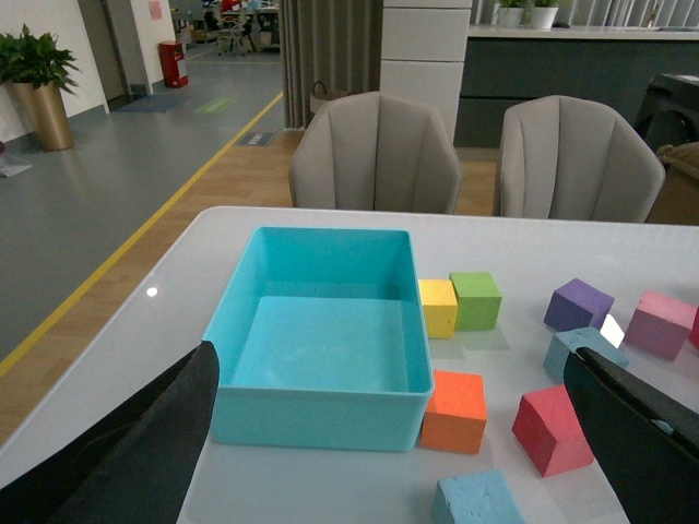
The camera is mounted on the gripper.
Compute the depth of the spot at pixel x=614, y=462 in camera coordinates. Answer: About 3.4 inches from the camera.
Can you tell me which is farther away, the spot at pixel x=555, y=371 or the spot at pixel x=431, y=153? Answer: The spot at pixel x=431, y=153, by depth.
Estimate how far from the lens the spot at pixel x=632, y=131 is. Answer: It's roughly 40.1 inches from the lens.
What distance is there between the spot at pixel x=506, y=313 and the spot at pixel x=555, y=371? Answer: Estimated: 5.3 inches.
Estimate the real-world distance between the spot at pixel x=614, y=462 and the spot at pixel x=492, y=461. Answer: About 16.0 inches apart.
